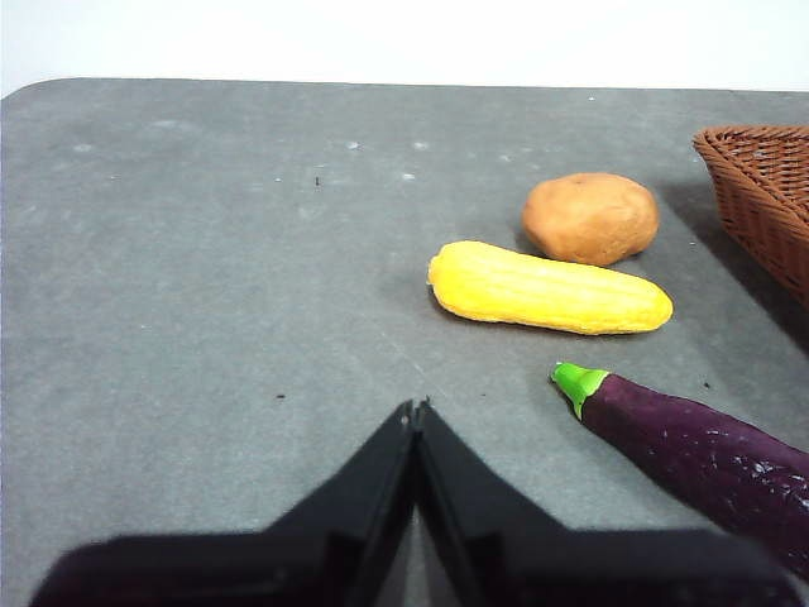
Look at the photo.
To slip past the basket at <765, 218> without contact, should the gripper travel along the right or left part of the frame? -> left
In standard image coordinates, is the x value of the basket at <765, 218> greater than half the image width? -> yes
